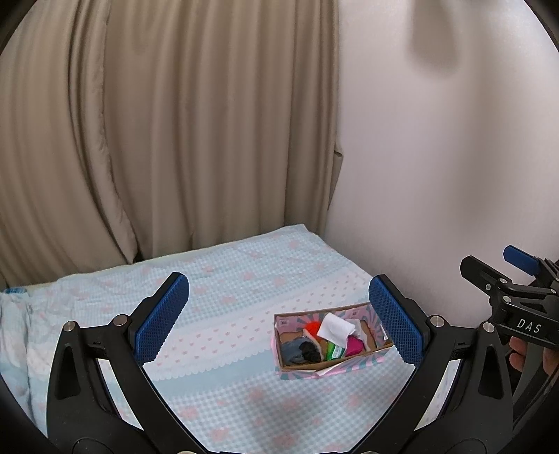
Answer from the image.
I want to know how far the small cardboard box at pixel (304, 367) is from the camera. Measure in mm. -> Close to 426 mm.
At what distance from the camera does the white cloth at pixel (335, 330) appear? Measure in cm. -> The depth is 51.2 cm.
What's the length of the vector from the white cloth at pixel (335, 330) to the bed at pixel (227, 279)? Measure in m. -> About 0.463 m, straight-line.
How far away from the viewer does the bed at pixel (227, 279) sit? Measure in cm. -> 80.2 cm.
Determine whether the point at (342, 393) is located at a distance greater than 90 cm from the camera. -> no
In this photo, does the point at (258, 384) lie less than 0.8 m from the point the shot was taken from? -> yes
